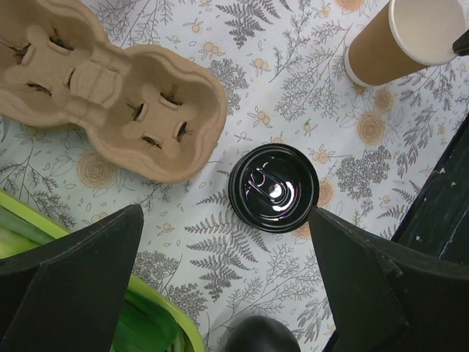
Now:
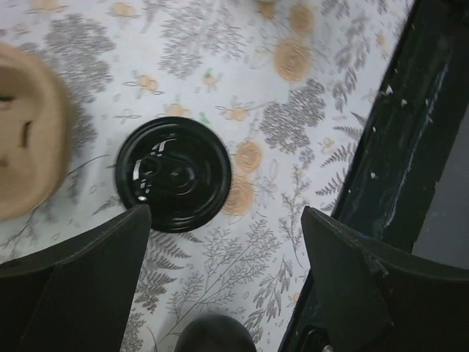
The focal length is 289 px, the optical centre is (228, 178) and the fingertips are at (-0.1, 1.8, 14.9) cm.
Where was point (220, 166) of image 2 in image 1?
[310, 193]
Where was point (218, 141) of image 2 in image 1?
[315, 173]
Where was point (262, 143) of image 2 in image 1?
[335, 185]
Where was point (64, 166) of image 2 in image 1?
[207, 158]
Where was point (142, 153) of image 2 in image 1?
[255, 166]
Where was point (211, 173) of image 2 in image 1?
[301, 196]
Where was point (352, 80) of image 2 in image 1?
[414, 155]
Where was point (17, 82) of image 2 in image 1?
[199, 94]
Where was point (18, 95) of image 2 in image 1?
[186, 102]
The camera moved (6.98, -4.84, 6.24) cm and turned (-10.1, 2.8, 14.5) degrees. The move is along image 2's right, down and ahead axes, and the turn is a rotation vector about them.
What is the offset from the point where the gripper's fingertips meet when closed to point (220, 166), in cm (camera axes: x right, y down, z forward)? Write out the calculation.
Same point in image 1: (310, 193)
Lens distortion: small
With the camera's turn undone = (310, 193) rotated by (10.1, -2.8, -14.5) degrees = (291, 123)
Shift in x = 291 - 220 = 71 px
Pixels from centre = 291 - 228 = 63 px
Depth = (focal length × move right - pixels from centre × move ahead) / shift = (289 × 6.98 - 63 × 6.24) / 71 = (2017.22 - 393.12) / 71 = 1624.1 / 71 = 22.9 cm
Right of the camera = (x - centre x) × depth / focal length = (220 - 228) × 22.9 / 289 = -0.6 cm
Down from the camera = (y - centre y) × depth / focal length = (166 - 178) × 22.9 / 289 = -1.0 cm
Offset = (right, down, depth) - fingertips = (-0.6, -1.0, 22.9) - (-0.1, 1.8, 14.9) = (-0.5, -2.8, 8.0) cm
Would closing now pinch that exact spot? no
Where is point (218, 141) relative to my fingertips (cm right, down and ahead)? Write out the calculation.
Same point in image 1: (315, 173)
Lens distortion: small
With the camera's turn undone = (315, 173) rotated by (10.1, -2.8, -14.5) degrees = (291, 102)
Shift in x = 291 - 218 = 73 px
Pixels from centre = 291 - 228 = 63 px
Depth = (focal length × move right - pixels from centre × move ahead) / shift = (289 × 6.98 - 63 × 6.24) / 73 = (2017.22 - 393.12) / 73 = 1624.1 / 73 = 22.2 cm
Right of the camera = (x - centre x) × depth / focal length = (218 - 228) × 22.2 / 289 = -0.8 cm
Down from the camera = (y - centre y) × depth / focal length = (141 - 178) × 22.2 / 289 = -2.8 cm
Offset = (right, down, depth) - fingertips = (-0.8, -2.8, 22.2) - (-0.1, 1.8, 14.9) = (-0.7, -4.6, 7.3) cm
Would closing now pinch that exact spot? no
